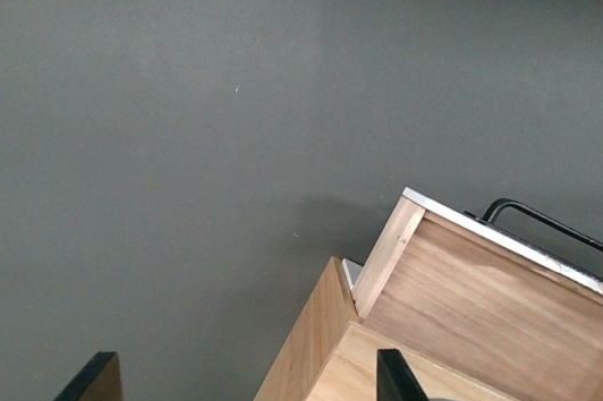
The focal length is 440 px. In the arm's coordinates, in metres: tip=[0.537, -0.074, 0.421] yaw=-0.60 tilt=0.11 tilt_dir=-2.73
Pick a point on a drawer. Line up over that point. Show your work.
Drawer: at (501, 312)
Where the gripper would land: (288, 203)
Gap right in the picture ≈ 0.234 m
Gap up in the picture ≈ -0.104 m
Picture right, in the arm's axes = (cos(yaw), sin(yaw)) = (cos(-0.60), sin(-0.60)) = (0.825, -0.565)
Picture up, in the arm's axes = (-sin(yaw), cos(yaw)) = (0.565, 0.825)
Move = gap right · picture right + gap up · picture up = 0.234 · (0.825, -0.565) + (-0.104) · (0.565, 0.825) = (0.134, -0.218) m
Goal = tip + move = (0.537, -0.074) + (0.134, -0.218) = (0.671, -0.292) m
Distance to move = √(0.134² + (-0.218)²) = 0.256 m
Already lined up (within 0.02 m)? 0.256 ≥ 0.02, so no
